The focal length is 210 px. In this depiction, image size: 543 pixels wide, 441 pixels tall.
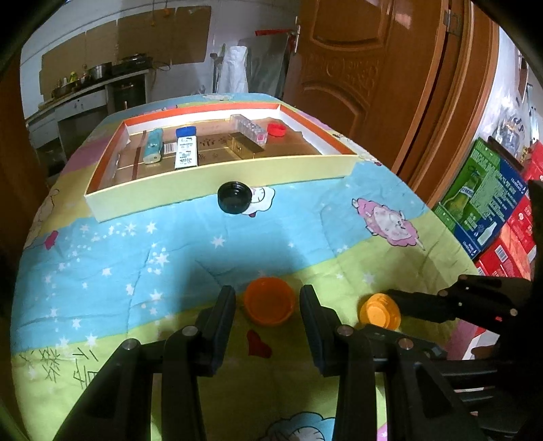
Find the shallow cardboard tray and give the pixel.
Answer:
(217, 183)

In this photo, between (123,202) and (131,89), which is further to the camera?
(131,89)

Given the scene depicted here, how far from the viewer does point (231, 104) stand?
0.32 metres

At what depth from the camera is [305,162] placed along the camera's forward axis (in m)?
0.20

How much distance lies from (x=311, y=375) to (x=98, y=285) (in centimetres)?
15.5

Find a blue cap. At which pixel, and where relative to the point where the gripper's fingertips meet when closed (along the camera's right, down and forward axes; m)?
(186, 131), offset (-0.115, -0.182, 0.116)

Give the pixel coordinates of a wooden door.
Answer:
(373, 68)

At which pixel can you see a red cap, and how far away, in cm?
(276, 129), 28.5 cm

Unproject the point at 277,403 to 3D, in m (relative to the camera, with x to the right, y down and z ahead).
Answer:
(0.005, 0.090, 0.087)

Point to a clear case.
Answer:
(248,127)

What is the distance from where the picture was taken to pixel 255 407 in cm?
8.4

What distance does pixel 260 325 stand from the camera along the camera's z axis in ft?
0.38

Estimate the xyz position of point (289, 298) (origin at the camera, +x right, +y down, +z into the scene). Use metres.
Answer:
(0.012, 0.037, 0.122)

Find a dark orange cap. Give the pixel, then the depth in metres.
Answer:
(269,300), 0.120 metres

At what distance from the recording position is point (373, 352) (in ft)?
0.22

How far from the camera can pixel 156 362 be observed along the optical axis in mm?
63

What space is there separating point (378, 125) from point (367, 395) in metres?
0.70

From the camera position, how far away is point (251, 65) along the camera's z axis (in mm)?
1351

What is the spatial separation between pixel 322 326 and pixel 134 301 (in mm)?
115

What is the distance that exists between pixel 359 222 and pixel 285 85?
3.792ft

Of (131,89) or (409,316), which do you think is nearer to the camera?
(409,316)

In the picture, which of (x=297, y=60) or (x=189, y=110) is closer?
(x=189, y=110)

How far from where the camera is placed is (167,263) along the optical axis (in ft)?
0.44
